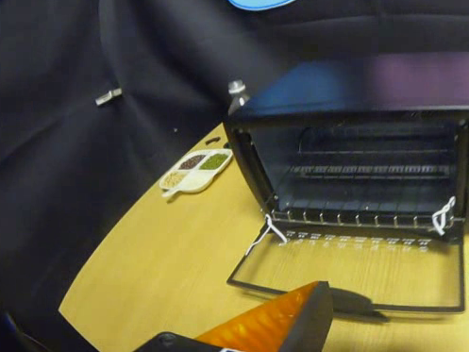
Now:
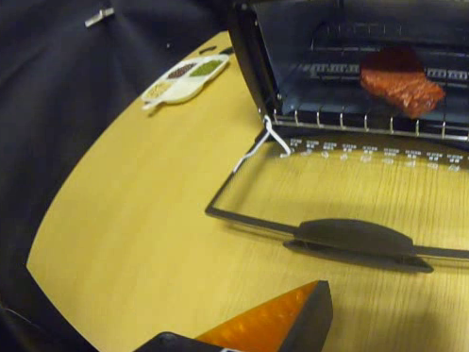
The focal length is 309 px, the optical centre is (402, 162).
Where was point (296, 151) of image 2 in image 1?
[291, 240]
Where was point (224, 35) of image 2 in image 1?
[225, 125]
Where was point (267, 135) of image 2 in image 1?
[269, 228]
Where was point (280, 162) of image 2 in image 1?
[280, 248]
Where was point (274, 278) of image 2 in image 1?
hidden
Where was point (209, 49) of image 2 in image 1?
[214, 140]
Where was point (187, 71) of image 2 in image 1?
[197, 162]
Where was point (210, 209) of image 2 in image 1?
[230, 280]
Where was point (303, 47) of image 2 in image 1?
[291, 153]
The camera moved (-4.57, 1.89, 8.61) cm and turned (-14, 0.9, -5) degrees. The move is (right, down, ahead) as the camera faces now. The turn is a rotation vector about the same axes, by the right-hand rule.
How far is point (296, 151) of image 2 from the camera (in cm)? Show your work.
Match in image 1: (291, 240)
Lens distortion: too large to triangulate
Estimated depth ≈ 31.1 cm
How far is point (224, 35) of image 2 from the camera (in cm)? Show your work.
Match in image 1: (225, 125)
Lens distortion: too large to triangulate
Estimated depth ≈ 61.2 cm
